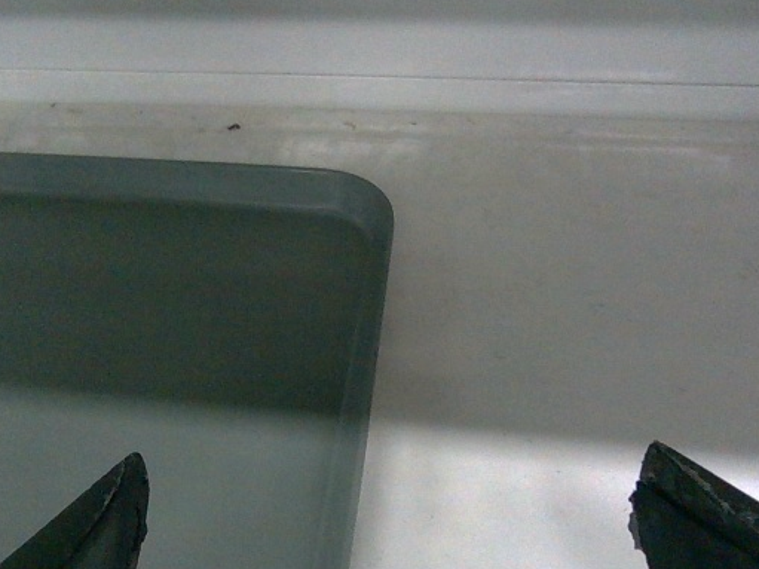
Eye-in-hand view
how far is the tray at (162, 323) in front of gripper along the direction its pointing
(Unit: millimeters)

124 mm

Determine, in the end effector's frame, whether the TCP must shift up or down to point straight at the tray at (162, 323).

Down

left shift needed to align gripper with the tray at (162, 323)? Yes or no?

Yes

